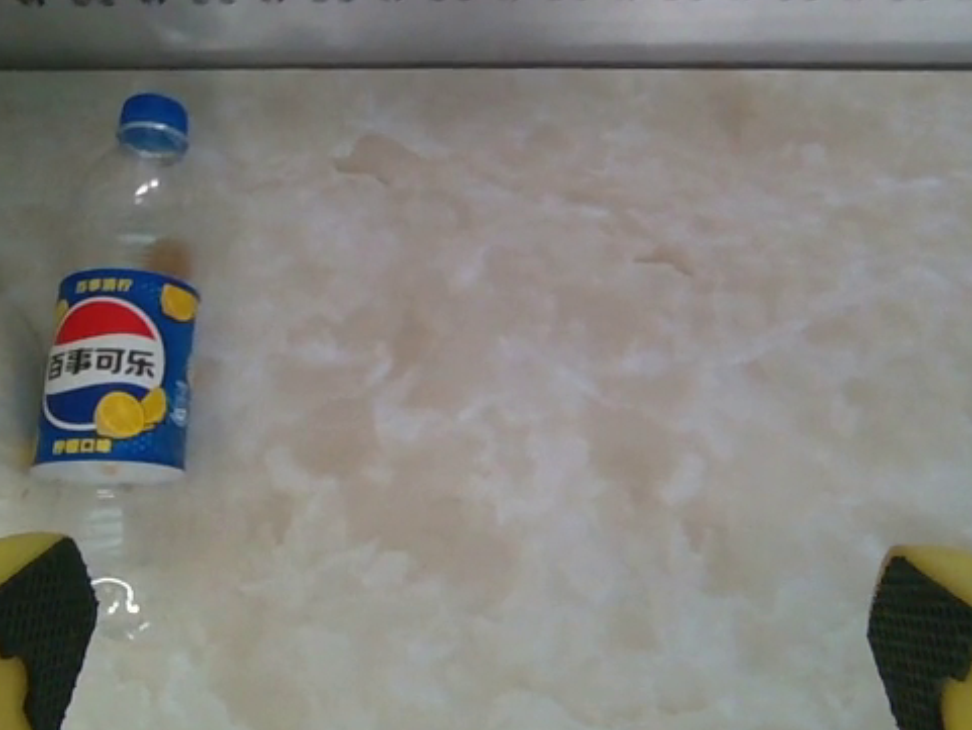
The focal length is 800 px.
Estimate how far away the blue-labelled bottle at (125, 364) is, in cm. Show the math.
True span ≈ 5.3 cm
Edge pixels: (49, 354), (189, 373)
Span in the image = √((189 − 49)² + (373 − 354)²) = 141 px
Distance from the camera = focal length × true span / span in the image = 800 × 5.3 / 141 = 30.1 cm
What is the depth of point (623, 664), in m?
0.321
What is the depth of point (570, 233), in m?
0.393
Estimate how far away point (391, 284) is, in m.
0.382
